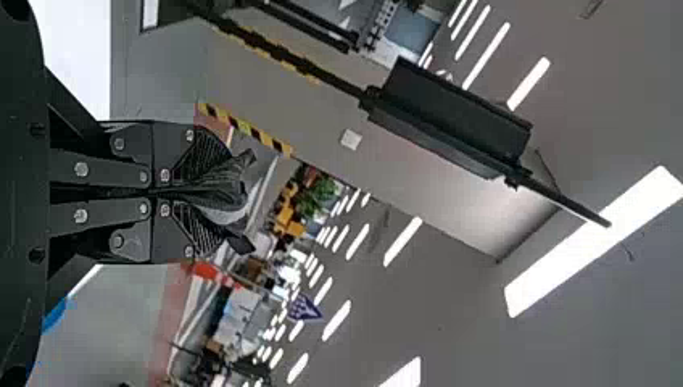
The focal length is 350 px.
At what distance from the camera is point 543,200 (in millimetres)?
2455

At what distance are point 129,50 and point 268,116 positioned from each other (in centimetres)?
101.8

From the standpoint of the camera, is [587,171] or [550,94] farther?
[550,94]

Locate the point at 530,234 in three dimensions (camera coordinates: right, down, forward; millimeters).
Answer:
(1433, 322, 2631)

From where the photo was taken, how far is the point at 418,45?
43.361 ft

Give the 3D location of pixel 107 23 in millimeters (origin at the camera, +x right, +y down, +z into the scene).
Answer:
(-326, -235, 480)

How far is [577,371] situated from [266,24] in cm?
280.3

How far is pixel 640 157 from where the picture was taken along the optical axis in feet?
6.68

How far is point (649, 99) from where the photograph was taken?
218.1 cm

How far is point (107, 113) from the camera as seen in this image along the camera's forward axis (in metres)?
0.56

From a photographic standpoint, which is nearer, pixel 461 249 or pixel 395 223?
pixel 461 249

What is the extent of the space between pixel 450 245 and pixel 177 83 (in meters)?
3.06

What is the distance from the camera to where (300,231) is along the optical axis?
424.09 inches

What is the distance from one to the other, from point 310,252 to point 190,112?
8.74 m

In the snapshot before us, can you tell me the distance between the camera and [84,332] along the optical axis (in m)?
2.70

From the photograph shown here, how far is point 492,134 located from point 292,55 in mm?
974

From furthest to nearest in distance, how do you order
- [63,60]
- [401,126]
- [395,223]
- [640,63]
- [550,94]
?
[395,223]
[550,94]
[640,63]
[401,126]
[63,60]

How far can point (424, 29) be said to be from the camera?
13078mm

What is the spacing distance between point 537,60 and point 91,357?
546.8cm

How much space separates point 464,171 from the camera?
247.1 centimetres

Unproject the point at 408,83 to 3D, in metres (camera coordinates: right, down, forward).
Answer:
(0.299, -0.491, 1.565)

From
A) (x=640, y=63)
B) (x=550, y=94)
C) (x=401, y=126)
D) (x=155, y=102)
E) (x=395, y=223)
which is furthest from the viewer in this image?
(x=395, y=223)

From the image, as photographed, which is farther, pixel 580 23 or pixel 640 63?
pixel 580 23
